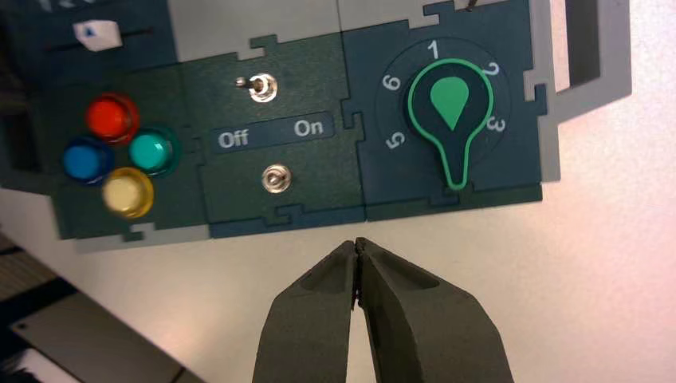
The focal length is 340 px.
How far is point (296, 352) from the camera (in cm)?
7.0
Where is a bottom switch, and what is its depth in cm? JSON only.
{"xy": [274, 179], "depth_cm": 20.2}
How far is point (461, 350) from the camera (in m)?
0.070
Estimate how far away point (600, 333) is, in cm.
26.4
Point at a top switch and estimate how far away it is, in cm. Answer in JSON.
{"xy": [260, 87], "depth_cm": 19.5}
